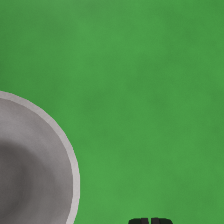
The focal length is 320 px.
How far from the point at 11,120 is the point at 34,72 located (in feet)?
0.323

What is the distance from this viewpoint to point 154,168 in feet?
0.873

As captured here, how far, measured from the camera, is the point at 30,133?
162 millimetres

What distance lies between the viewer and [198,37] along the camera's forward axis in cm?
30.9

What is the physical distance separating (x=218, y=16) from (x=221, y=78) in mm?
65

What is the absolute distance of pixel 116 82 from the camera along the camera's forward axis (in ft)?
0.886

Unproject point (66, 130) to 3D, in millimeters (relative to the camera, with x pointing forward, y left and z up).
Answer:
(248, 35, -14)

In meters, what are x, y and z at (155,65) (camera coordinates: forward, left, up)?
(0.286, -0.039, 0.042)

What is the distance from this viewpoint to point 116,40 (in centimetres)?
27.8

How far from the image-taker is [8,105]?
0.457ft

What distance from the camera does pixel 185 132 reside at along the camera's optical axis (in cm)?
28.3

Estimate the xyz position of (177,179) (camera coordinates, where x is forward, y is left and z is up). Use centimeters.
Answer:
(27.2, -5.6, -5.7)

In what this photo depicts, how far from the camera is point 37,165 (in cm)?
18.6

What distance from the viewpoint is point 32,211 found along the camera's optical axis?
182 mm
